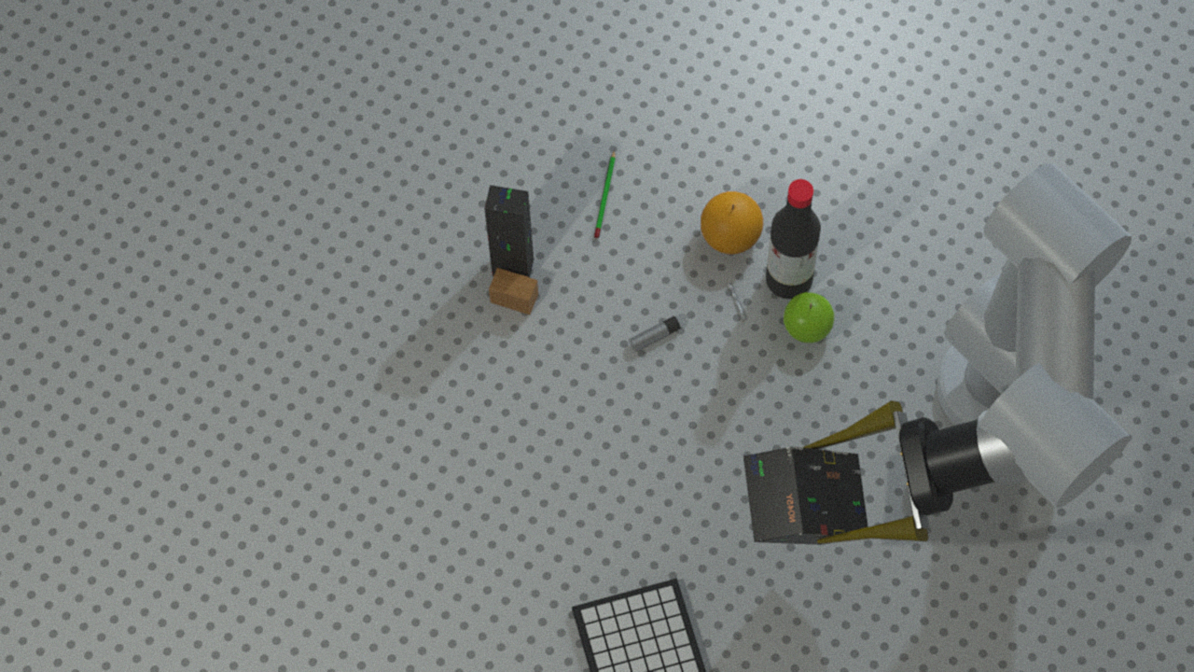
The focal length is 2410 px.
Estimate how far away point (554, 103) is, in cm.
315.3
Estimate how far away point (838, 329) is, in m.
3.01
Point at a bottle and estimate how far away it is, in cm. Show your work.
Pixel: (793, 244)
Edge pixels: (770, 235), (818, 242)
Apparent span = √((818 - 770)² + (242 - 235)²) = 49 px
True span ≈ 5.8 cm
Depth = focal length · true span / apparent span = 2410 · 5.8 / 49 = 285.3 cm
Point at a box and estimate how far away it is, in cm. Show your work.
Pixel: (804, 495)
Edge pixels: (799, 447), (812, 544)
Apparent span = √((812 - 799)² + (544 - 447)²) = 98 px
True span ≈ 11.2 cm
Depth = focal length · true span / apparent span = 2410 · 11.2 / 98 = 275.4 cm
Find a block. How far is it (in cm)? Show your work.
Pixel: (513, 291)
Edge pixels: (491, 284), (536, 298)
Apparent span = √((536 - 491)² + (298 - 284)²) = 47 px
True span ≈ 6.0 cm
Depth = focal length · true span / apparent span = 2410 · 6.0 / 47 = 307.7 cm
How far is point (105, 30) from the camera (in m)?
3.21
